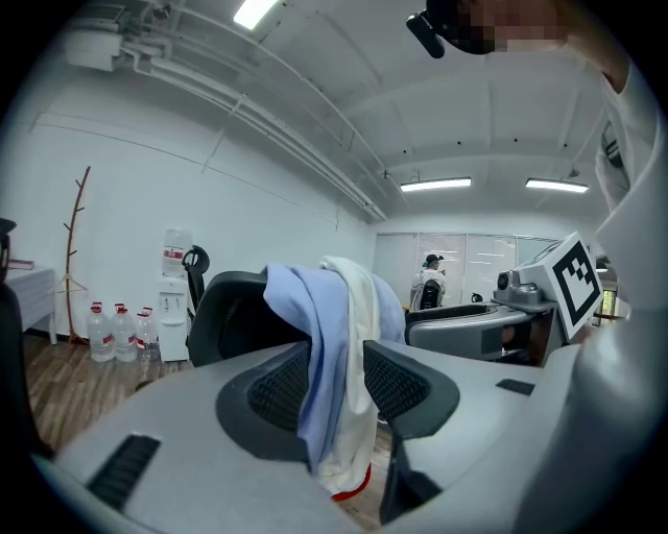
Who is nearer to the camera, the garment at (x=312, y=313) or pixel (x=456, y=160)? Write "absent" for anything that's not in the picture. the garment at (x=312, y=313)
